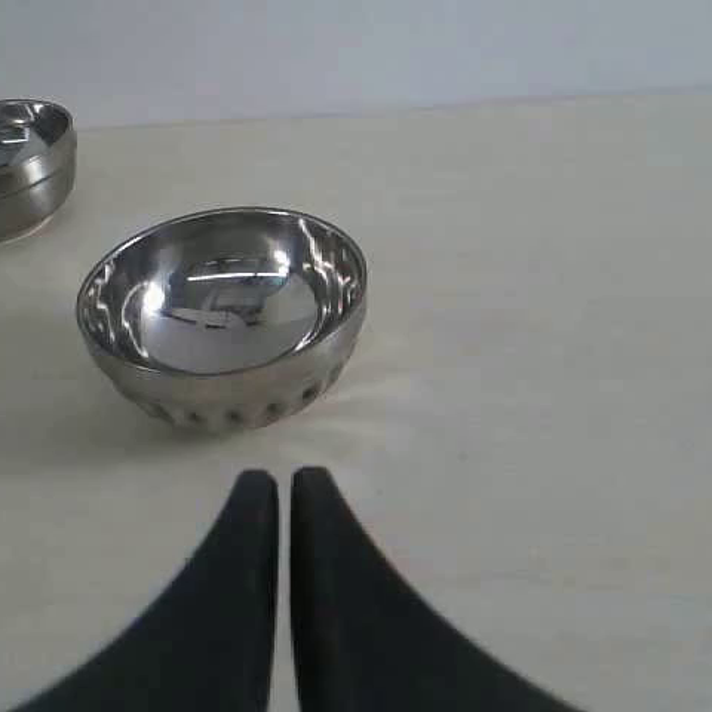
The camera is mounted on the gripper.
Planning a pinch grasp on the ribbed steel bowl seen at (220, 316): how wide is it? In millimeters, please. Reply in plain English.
Width-wise, the ribbed steel bowl seen at (220, 316) comes in at 126 mm.
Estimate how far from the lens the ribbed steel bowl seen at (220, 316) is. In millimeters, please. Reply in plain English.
The distance from the camera to the ribbed steel bowl seen at (220, 316) is 364 mm.
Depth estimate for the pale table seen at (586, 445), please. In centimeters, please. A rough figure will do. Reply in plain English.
From the viewpoint of this photo, the pale table seen at (586, 445) is 33 cm away.
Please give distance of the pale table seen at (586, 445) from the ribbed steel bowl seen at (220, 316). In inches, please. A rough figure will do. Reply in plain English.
In the real scene, the pale table seen at (586, 445) and the ribbed steel bowl seen at (220, 316) are separated by 7 in, point to point.
